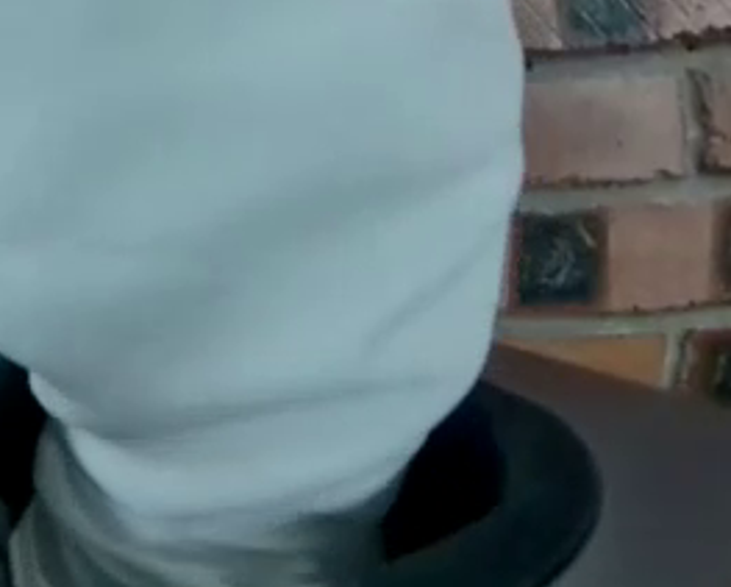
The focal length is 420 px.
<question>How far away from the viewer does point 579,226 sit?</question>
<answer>Approximately 8.0 inches.</answer>
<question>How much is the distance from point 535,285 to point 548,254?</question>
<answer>Approximately 0.6 inches.</answer>
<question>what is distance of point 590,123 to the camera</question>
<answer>Approximately 7.4 inches.</answer>
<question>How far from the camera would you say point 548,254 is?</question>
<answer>Approximately 8.3 inches.</answer>
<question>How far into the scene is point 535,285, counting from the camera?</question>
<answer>Approximately 8.5 inches.</answer>
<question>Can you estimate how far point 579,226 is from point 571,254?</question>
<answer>Approximately 0.5 inches.</answer>
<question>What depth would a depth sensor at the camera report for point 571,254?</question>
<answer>Approximately 8.2 inches.</answer>
